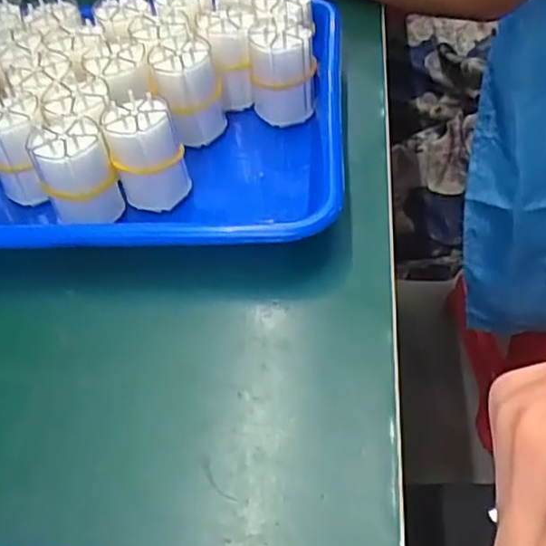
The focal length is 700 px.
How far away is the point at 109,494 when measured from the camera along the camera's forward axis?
0.308 m

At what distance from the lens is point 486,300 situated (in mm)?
794

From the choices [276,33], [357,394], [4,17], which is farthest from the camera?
[4,17]

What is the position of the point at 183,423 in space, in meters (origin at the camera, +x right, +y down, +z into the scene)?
(-0.042, 0.071, 0.329)

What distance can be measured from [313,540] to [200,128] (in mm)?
263

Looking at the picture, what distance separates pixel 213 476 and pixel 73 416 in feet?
0.253

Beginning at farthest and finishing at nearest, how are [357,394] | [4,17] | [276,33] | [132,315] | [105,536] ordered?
1. [4,17]
2. [276,33]
3. [132,315]
4. [357,394]
5. [105,536]

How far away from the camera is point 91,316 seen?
380 mm

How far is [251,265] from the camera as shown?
394 millimetres

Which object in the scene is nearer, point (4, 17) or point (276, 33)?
point (276, 33)

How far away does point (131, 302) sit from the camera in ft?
1.269

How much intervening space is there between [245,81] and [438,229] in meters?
0.353

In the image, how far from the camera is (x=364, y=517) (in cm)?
29.0

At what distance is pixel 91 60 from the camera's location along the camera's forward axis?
17.03 inches

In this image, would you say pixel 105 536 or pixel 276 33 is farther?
pixel 276 33

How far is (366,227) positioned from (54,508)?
0.715 ft

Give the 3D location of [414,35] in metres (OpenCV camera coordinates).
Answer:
(0.176, -0.294, 0.885)

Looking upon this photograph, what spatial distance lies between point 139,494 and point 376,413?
0.112m

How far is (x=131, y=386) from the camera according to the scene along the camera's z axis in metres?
0.346

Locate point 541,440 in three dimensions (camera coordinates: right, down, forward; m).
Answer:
(0.071, 0.044, 0.185)

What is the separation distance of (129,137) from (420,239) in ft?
1.470

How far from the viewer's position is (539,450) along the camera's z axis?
0.185 metres
